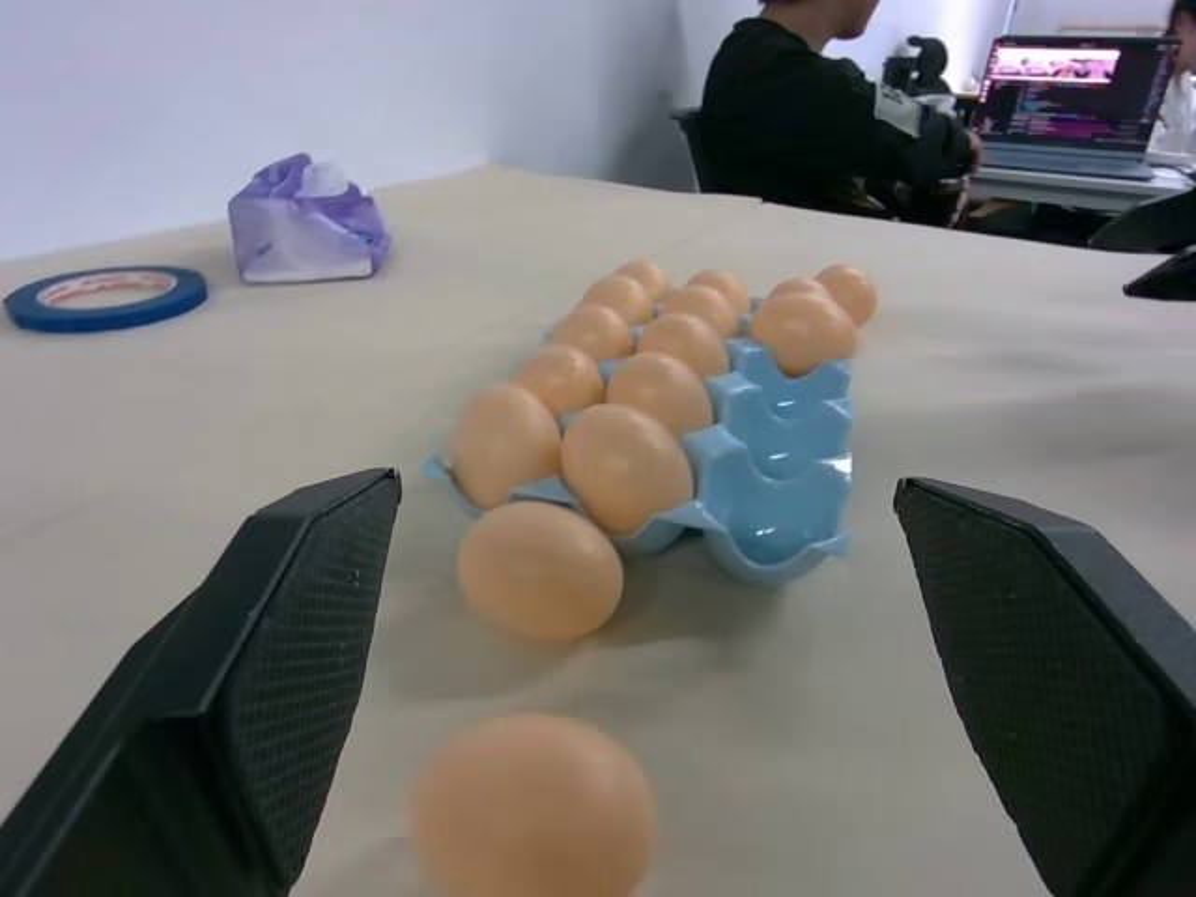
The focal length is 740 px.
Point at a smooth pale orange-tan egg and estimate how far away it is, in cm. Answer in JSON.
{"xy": [625, 466], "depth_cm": 23.1}
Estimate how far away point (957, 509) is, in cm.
8.7
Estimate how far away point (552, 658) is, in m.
0.206
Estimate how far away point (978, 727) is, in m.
0.080
